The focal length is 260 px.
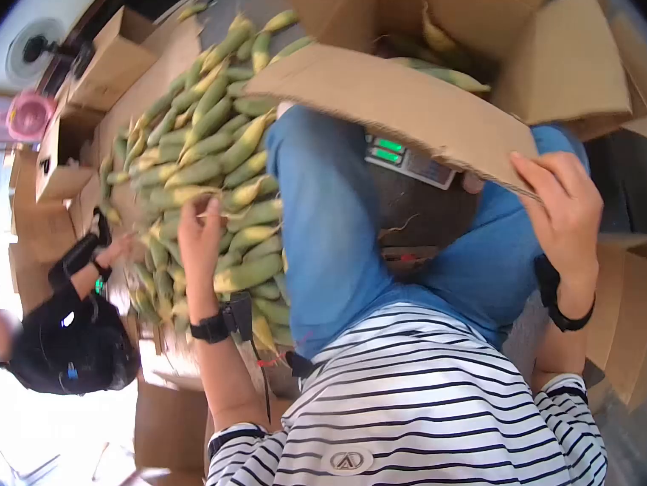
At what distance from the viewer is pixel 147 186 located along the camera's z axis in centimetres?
76.1

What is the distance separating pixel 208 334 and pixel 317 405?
169 mm

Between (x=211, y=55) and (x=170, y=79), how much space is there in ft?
1.342

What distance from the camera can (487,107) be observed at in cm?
21.9

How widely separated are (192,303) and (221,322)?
0.048 metres

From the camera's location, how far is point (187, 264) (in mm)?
304

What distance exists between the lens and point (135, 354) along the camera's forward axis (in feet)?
2.460

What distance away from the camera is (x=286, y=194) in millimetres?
287

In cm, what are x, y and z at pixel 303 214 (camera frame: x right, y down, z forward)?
(-2.2, -3.1, 28.3)

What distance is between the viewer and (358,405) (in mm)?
211

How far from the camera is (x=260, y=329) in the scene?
707 millimetres

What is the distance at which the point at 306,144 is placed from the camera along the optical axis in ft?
0.838

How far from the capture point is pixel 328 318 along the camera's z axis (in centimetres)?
34.8

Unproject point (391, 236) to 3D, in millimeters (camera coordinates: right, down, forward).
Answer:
(245, -25, 921)

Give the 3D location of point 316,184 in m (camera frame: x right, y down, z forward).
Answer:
(-0.007, -0.060, 0.265)

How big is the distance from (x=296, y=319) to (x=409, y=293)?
0.178 meters
